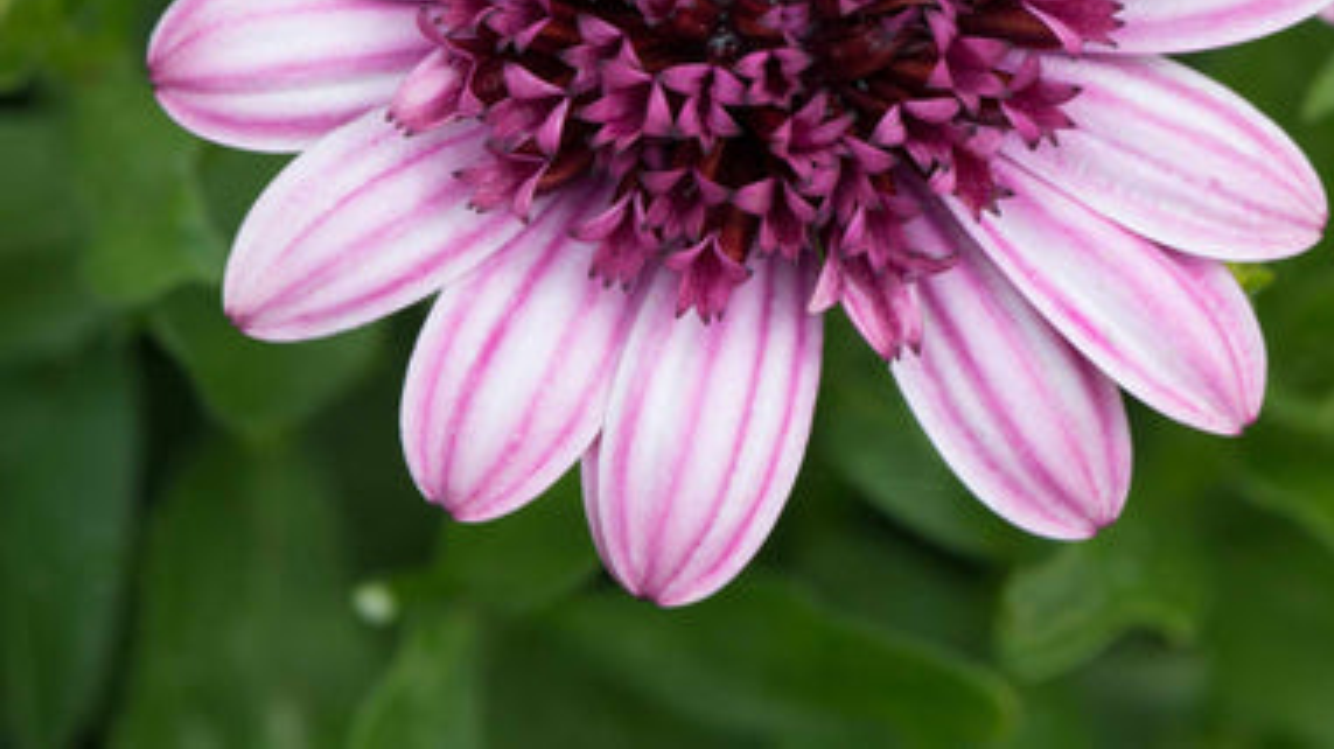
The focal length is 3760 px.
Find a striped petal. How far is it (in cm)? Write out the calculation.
Location: (702, 435)
Edges: (642, 593), (772, 260)
Apparent size = √((772 − 642)² + (593 − 260)²) = 357 px
Physical size ≈ 1.4 cm
Depth = focal length × physical size / apparent size = 3760 × 1.4 / 357 = 14.7 cm
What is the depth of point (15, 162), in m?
0.20
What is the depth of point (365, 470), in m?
0.22
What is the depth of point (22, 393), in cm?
21.1
